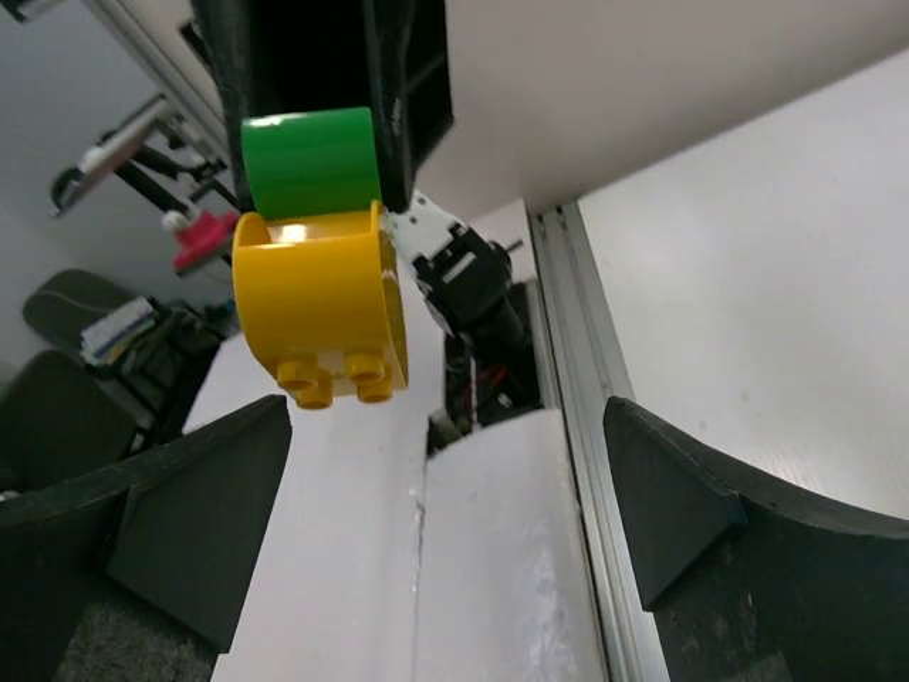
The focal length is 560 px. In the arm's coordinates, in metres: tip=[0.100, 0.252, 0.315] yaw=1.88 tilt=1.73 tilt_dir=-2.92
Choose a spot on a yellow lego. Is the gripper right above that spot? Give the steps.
Yellow lego: at (324, 306)
Going straight down, the gripper lands at: (445, 408)
Gap right in the picture: about -0.006 m
Gap up in the picture: about -0.004 m
Picture right, in the arm's axes = (cos(yaw), sin(yaw)) = (cos(1.88), sin(1.88)) = (-0.304, 0.953)
Picture up, in the arm's axes = (-sin(yaw), cos(yaw)) = (-0.953, -0.304)
Move = gap right * picture right + gap up * picture up = -0.006 * (-0.304, 0.953) + (-0.004) * (-0.953, -0.304) = (0.006, -0.005) m
New position = tip + move = (0.100, 0.252) + (0.006, -0.005) = (0.106, 0.247) m
Distance to move = sqrt(0.006^2 + (-0.005)^2) = 0.008 m
Lined up (within 0.02 m)? 0.008 < 0.02, so yes
